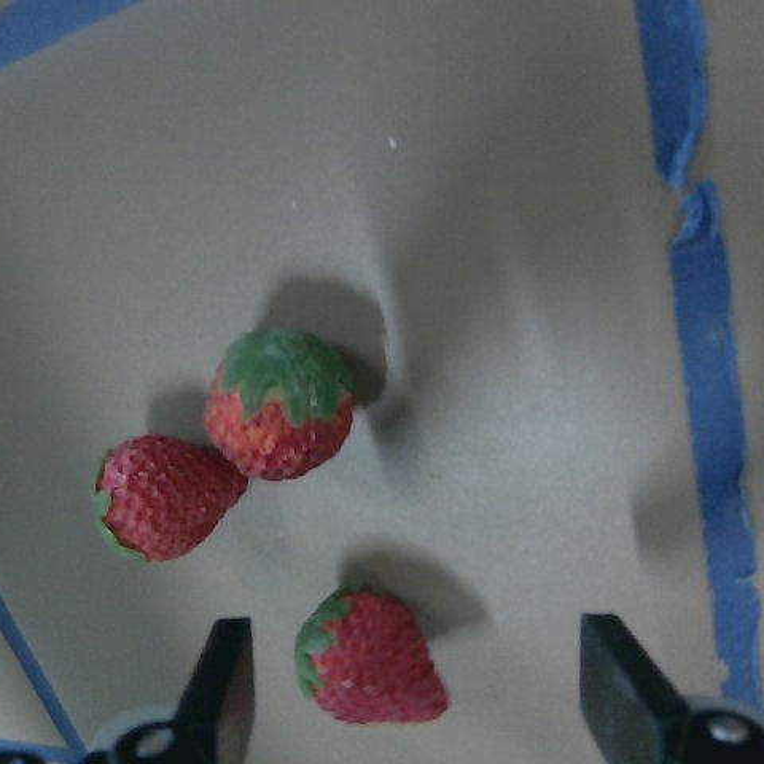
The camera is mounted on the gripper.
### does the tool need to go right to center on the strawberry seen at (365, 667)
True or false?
false

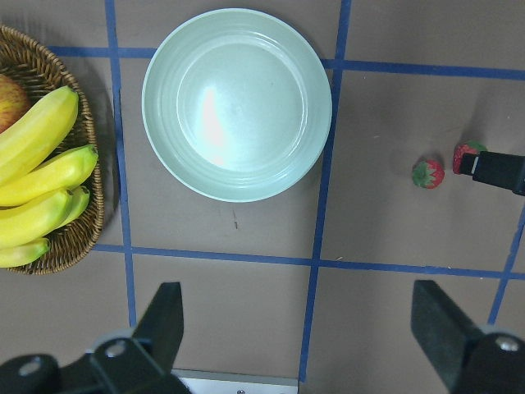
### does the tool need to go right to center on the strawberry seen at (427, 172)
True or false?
true

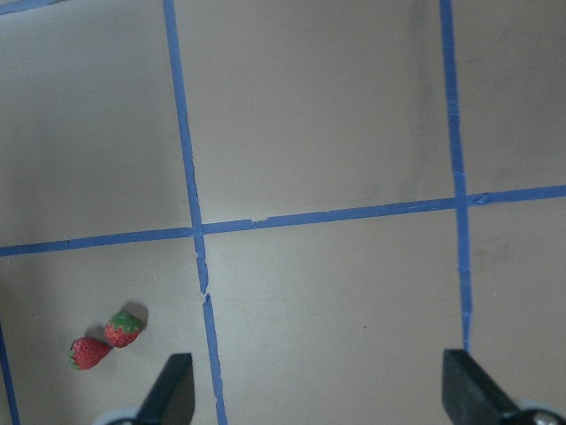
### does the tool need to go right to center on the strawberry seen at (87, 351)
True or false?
false

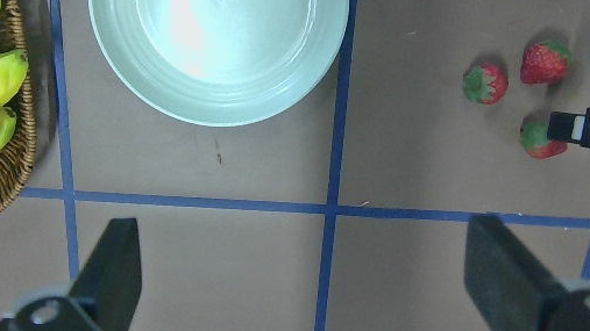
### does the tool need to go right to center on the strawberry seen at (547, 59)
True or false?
true

